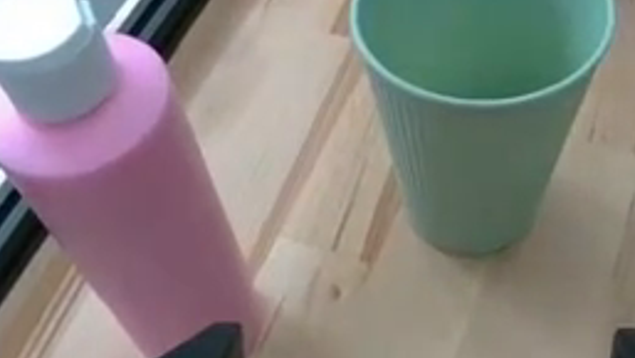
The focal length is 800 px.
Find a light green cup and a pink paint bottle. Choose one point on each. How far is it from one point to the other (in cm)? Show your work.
Light green cup: pixel (483, 18), depth ≈ 29.7 cm
Pink paint bottle: pixel (87, 132), depth ≈ 20.0 cm
Offset in the image plane ≈ 12.6 cm
Depth offset = 29.7 − 20.0 = 9.7 cm
Total distance = √(offset in the image plane² + depth offset²) = √(12.6² + 9.7²) = 15.9 cm
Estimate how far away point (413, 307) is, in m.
0.317
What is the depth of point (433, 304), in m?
0.317
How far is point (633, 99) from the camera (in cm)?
36.3
